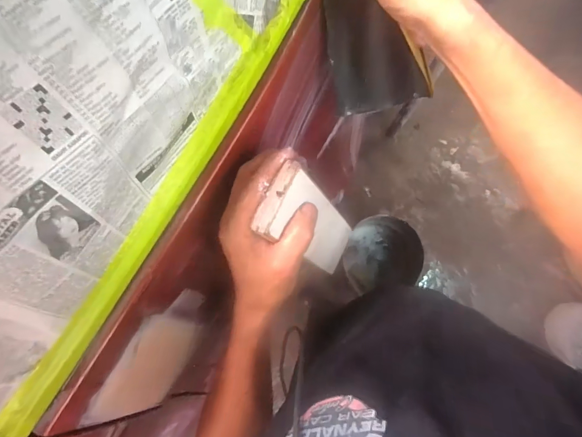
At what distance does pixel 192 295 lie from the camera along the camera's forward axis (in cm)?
34.0

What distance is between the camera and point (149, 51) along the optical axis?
207 millimetres

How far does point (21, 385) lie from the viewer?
251mm

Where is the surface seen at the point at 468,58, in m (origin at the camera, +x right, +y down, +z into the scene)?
(0.137, -0.124, 0.246)

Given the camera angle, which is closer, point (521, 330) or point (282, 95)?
point (282, 95)

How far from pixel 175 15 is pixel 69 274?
186mm

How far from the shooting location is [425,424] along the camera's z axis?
0.698 ft

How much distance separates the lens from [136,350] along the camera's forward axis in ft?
0.999

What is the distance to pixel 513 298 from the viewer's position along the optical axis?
4.019 ft

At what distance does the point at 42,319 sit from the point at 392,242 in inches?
45.52

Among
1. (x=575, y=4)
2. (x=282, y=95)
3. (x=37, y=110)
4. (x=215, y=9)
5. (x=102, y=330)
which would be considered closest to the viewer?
(x=37, y=110)

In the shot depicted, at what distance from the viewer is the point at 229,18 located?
0.842 ft

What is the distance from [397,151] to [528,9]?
0.906m

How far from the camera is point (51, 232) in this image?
20.0 centimetres

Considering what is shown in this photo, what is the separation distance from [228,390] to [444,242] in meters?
1.335

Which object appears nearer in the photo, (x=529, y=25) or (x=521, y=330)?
(x=521, y=330)

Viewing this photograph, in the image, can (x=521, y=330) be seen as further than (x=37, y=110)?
Yes

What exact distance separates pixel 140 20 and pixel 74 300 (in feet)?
0.650

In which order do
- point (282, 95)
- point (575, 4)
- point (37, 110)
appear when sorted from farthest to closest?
point (575, 4)
point (282, 95)
point (37, 110)

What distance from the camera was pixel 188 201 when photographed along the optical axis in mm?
293

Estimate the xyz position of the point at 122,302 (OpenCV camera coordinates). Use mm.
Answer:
(-142, 71, 281)

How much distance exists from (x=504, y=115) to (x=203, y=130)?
245mm

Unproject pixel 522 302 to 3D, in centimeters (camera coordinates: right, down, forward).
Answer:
(87.7, 31.6, 120.1)
